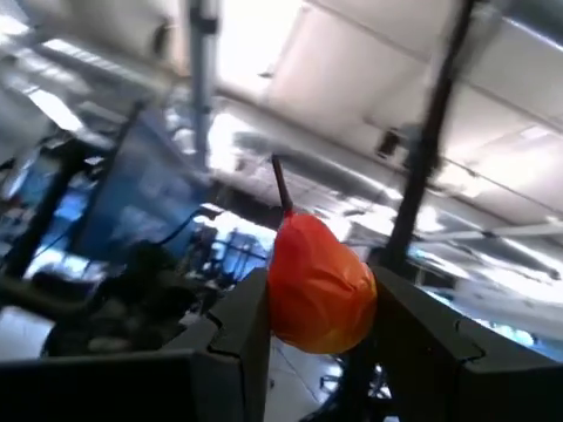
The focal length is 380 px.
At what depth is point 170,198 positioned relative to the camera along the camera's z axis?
1255mm

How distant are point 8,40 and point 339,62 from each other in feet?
12.045

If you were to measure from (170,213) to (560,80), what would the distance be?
7.732 feet

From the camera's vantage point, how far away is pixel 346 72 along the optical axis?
2842 mm

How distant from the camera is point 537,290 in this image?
4.650 m

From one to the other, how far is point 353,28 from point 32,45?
3563 mm

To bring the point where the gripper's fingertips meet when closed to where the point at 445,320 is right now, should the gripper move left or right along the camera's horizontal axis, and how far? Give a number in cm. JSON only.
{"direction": "right", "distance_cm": 2.0}

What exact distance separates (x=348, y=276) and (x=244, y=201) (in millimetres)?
4701

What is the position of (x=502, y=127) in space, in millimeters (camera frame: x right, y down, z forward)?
(1631, -618, 2760)

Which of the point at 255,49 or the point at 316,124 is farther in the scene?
the point at 316,124

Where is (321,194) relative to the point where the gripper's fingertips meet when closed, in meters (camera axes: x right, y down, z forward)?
(0.477, -0.224, 4.465)

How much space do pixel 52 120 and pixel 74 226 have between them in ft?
16.498

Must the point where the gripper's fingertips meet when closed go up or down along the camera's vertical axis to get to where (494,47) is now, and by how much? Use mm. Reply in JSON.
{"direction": "up", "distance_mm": 962}

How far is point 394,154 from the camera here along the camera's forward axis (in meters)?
3.622

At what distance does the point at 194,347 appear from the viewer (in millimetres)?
63

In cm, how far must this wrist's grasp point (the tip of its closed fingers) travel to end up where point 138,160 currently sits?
101.2

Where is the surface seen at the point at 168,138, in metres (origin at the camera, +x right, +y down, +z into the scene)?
(-0.335, -0.214, 1.131)

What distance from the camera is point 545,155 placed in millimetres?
2855

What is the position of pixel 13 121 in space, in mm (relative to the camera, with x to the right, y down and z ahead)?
(-3444, -1153, 4888)

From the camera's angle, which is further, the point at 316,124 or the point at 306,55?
the point at 316,124

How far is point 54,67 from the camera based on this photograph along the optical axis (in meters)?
4.251

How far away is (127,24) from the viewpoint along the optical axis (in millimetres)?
3419

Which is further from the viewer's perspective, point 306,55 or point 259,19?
point 306,55

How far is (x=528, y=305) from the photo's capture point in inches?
188.01

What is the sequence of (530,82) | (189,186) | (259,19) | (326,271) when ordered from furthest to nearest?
(259,19) > (530,82) > (189,186) > (326,271)

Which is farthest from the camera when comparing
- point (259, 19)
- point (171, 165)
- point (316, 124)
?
point (316, 124)

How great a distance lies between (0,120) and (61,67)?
1242mm
